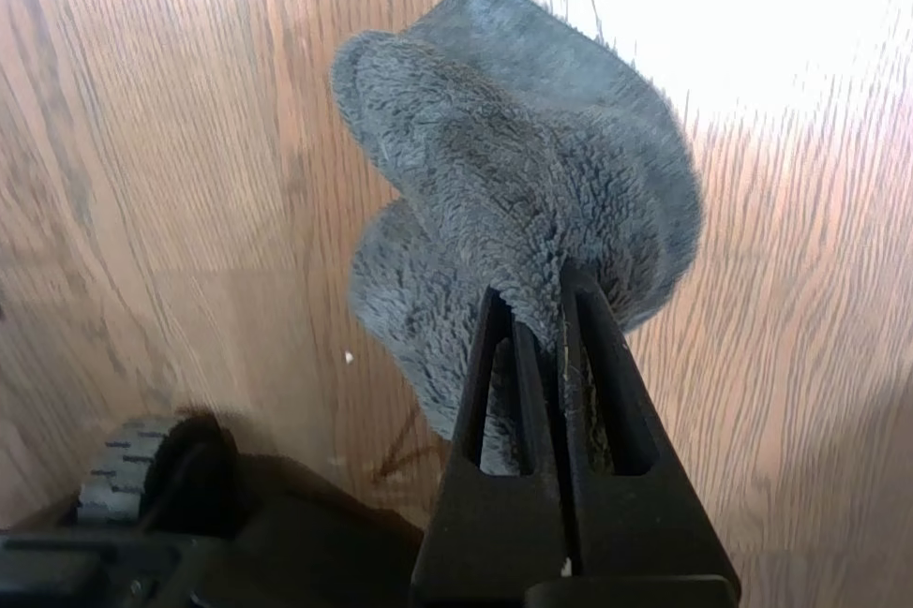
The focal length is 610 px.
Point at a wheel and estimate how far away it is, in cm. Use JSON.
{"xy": [150, 443], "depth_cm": 47.9}
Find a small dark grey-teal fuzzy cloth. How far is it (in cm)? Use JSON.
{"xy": [516, 131], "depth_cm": 15.2}
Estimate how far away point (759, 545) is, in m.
0.58
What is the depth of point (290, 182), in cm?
46.7
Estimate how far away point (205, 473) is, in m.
0.52
